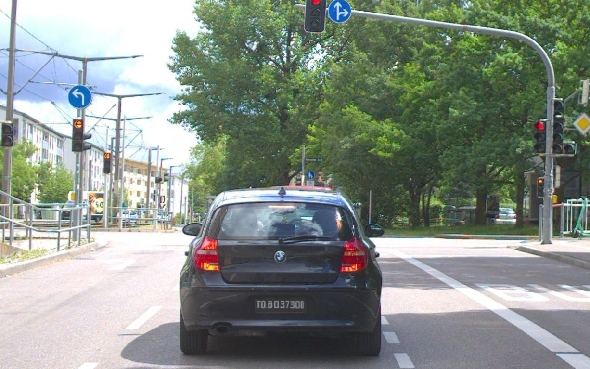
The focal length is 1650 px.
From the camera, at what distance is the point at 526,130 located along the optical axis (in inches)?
2732

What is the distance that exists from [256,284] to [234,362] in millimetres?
870

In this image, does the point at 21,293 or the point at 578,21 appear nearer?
the point at 21,293

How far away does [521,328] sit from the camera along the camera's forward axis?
1697 centimetres

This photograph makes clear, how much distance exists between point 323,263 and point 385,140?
64.3 meters

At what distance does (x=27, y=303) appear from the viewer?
64.8 feet

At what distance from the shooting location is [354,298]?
1321 centimetres

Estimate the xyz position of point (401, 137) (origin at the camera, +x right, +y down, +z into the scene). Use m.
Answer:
(4.94, -2.20, 76.57)

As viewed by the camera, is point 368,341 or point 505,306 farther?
point 505,306

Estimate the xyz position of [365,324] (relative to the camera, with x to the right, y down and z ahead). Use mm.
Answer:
(570, 1115, 13201)

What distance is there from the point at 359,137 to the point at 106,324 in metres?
62.0

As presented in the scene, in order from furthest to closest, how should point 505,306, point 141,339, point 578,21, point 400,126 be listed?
point 400,126 > point 578,21 > point 505,306 > point 141,339

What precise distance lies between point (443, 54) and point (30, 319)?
2200 inches

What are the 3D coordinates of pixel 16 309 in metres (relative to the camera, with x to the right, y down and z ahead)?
(-3.16, 1.40, 18.73)

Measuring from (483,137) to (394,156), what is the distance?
576 centimetres

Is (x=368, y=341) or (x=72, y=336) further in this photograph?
(x=72, y=336)

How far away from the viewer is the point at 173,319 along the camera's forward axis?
1761 cm

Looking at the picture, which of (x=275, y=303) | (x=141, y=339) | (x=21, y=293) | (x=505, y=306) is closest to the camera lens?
(x=275, y=303)

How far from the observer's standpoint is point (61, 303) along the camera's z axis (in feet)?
65.4

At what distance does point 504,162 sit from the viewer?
77179 millimetres

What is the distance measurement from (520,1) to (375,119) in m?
9.06

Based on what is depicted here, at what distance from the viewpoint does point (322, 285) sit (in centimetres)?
1324

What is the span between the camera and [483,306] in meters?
19.8
